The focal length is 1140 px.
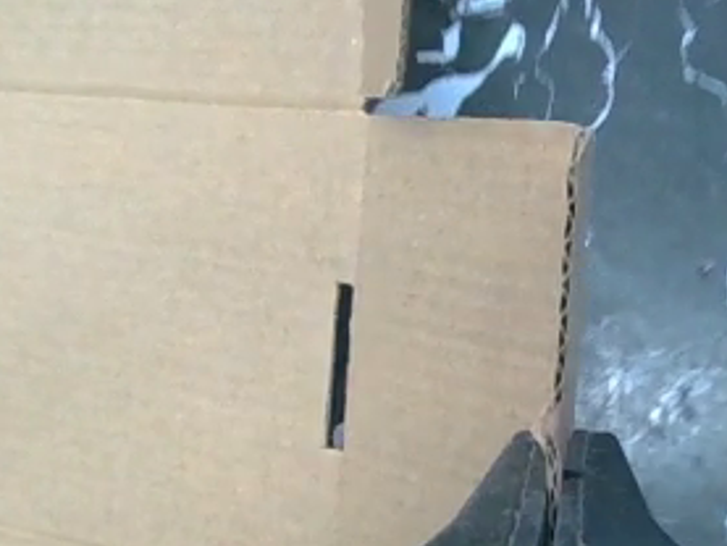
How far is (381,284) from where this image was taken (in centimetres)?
19.5

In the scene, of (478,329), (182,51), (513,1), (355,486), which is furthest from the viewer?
(513,1)

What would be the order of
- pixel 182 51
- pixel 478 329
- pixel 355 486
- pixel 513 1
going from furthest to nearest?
pixel 513 1
pixel 182 51
pixel 355 486
pixel 478 329

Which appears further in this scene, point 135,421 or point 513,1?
point 513,1

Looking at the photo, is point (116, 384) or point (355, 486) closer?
point (355, 486)

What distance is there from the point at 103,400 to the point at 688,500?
13.5 centimetres

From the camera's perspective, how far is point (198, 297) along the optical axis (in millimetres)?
227

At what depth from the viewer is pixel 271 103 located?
8.79 inches

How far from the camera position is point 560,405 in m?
0.169

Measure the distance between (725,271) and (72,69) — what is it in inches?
6.12

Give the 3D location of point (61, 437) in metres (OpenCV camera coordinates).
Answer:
(-0.060, 0.034, 0.250)

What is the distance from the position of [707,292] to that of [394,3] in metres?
0.116

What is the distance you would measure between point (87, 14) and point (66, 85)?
0.60 inches

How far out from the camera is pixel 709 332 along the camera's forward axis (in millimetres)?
275

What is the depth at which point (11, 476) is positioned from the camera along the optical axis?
25.9 centimetres

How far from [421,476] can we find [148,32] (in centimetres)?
10.8

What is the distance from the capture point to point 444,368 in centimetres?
18.4

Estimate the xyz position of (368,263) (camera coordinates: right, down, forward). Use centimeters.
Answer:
(0.2, -0.1, 19.9)

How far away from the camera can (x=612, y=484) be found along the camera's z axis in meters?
0.115

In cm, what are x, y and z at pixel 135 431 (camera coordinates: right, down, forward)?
(-4.3, 3.1, 23.7)

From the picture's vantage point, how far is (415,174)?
19.1 centimetres

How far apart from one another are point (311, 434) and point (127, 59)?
87mm

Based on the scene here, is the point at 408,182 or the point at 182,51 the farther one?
the point at 182,51
